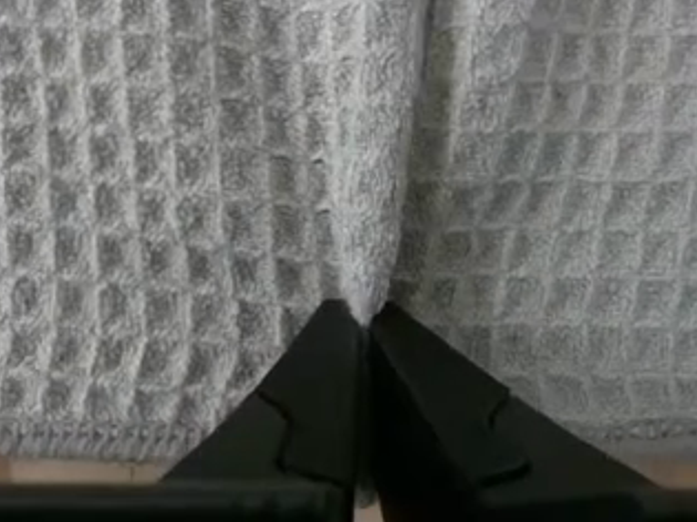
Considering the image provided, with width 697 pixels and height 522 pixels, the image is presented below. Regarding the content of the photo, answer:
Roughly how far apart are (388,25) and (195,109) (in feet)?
0.103

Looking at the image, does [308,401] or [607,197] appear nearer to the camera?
[308,401]

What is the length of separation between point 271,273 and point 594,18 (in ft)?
0.218

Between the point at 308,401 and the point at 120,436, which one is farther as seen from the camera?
the point at 120,436

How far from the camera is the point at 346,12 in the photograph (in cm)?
10.7

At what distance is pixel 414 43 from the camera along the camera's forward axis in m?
0.108

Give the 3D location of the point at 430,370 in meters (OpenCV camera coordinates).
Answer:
(0.009, 0.012, 0.082)

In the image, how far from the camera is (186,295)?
0.107 m

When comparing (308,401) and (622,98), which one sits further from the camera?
(622,98)

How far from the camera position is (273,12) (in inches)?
4.28

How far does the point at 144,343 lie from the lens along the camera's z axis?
0.347 ft

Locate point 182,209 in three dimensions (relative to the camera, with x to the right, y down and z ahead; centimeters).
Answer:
(-2.5, -0.8, 10.7)

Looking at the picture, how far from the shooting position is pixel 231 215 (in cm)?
10.8

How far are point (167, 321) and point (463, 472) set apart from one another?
5.9cm

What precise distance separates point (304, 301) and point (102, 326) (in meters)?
0.030

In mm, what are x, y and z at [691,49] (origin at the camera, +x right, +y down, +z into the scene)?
(56, -35, 120)

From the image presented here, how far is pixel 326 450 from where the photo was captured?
6.5 centimetres

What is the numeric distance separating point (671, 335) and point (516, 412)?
58 millimetres

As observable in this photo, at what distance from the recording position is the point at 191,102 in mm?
106

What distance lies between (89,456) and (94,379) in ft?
0.039

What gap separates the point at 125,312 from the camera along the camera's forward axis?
0.106m
